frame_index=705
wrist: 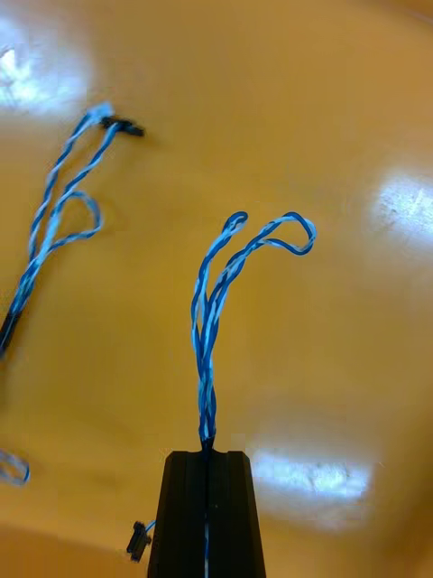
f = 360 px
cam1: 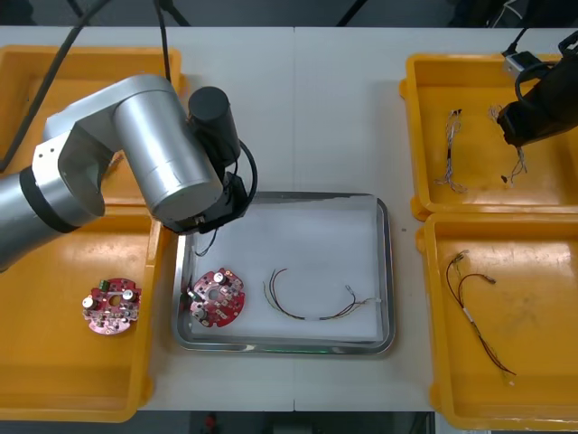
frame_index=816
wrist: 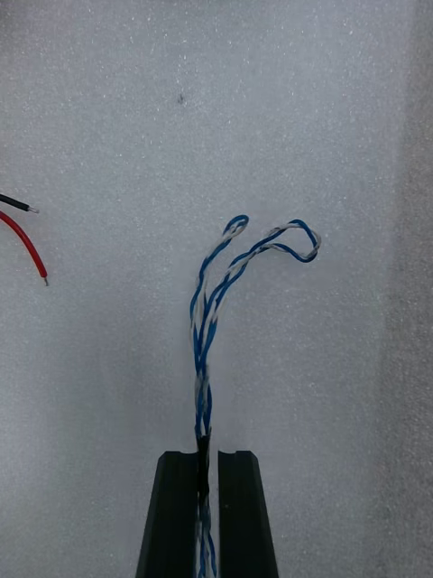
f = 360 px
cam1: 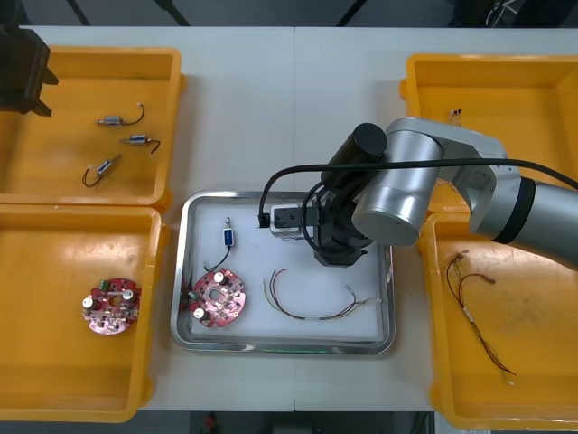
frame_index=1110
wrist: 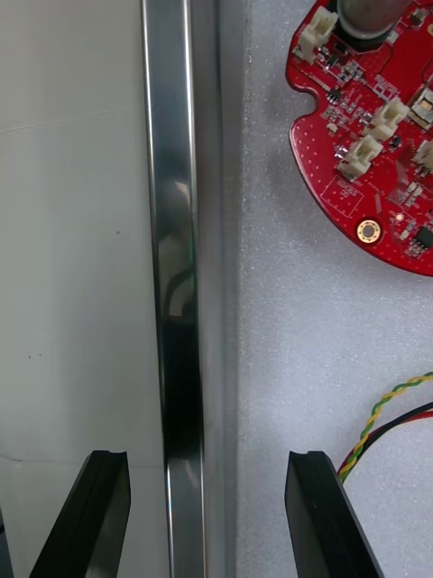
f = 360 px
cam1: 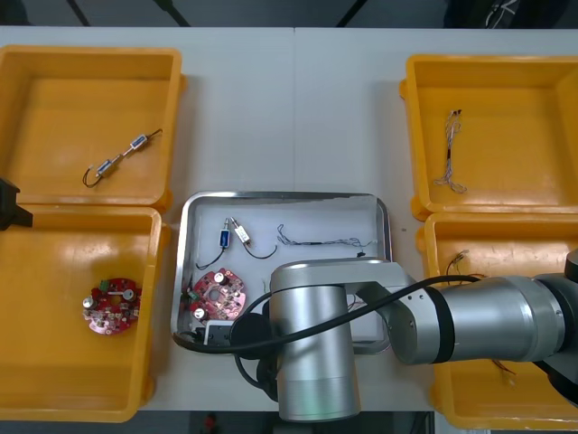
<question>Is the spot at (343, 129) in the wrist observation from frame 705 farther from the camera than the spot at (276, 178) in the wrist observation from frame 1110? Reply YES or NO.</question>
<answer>YES</answer>
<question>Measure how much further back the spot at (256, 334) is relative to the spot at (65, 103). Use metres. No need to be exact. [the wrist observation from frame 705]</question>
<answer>0.03 m</answer>
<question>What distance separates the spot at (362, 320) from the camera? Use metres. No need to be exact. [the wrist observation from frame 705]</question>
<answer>0.15 m</answer>
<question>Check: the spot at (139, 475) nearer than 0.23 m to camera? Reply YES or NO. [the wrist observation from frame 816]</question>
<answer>YES</answer>
